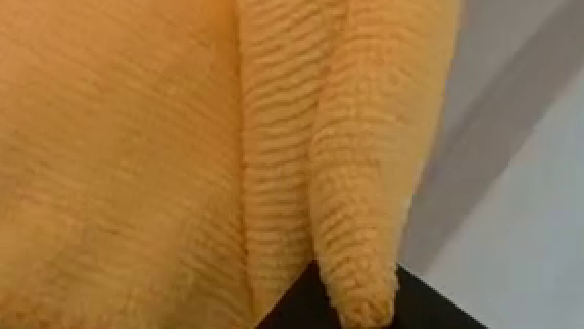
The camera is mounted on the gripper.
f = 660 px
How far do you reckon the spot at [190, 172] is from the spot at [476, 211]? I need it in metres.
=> 0.063
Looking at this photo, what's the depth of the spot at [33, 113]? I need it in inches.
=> 4.1
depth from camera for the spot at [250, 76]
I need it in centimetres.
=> 11.1
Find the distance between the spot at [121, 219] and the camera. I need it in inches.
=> 4.2
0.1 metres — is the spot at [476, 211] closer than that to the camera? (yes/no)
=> No
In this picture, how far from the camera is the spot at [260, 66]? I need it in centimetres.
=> 11.0
